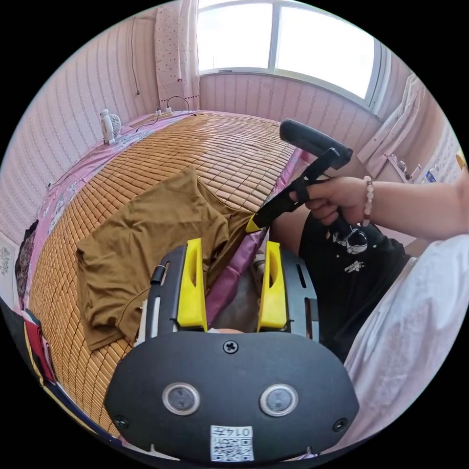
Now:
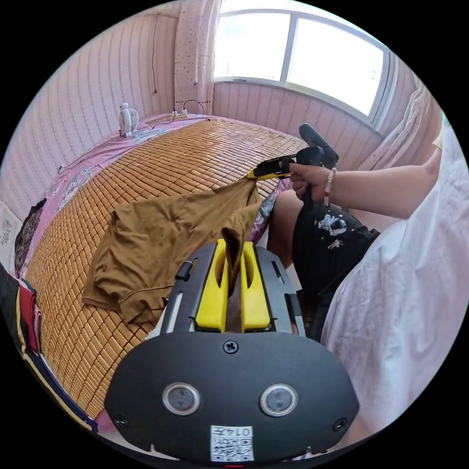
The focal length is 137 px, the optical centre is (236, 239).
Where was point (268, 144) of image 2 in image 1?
[261, 134]
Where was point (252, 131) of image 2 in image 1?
[242, 122]
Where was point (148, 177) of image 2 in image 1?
[129, 189]
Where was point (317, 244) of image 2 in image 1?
[331, 261]
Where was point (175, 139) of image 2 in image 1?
[158, 140]
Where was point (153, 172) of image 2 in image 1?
[134, 182]
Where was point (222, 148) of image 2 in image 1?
[209, 144]
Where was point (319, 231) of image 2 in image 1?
[333, 246]
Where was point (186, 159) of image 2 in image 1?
[169, 163]
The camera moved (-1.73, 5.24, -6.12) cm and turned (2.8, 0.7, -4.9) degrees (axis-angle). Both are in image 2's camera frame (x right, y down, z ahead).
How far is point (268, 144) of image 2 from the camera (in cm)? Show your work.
Match in image 1: (261, 134)
Lens distortion: too large to triangulate
Depth: about 60.9 cm
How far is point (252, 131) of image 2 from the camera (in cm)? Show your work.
Match in image 1: (242, 122)
Lens distortion: too large to triangulate
Depth: about 70.5 cm
